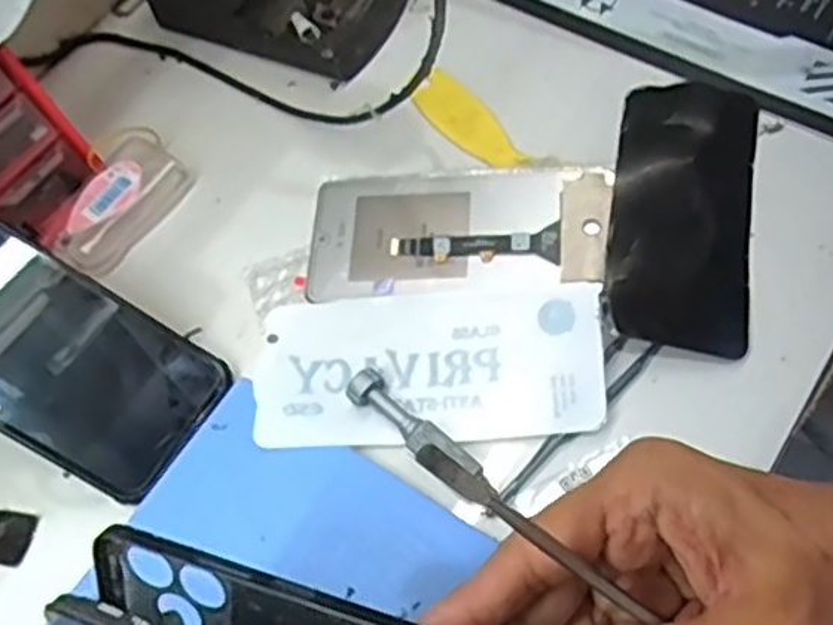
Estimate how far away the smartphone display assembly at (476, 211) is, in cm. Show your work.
Opposite edges: (309, 243), (608, 220)
Actual size ≈ 15.4 cm
Size in the image = √((608 - 309)² + (243 - 220)²) = 300 px
Focal length ≈ 880 px
Distance from the camera = focal length · actual size / size in the image = 880 · 15.4 / 300 = 45.2 cm
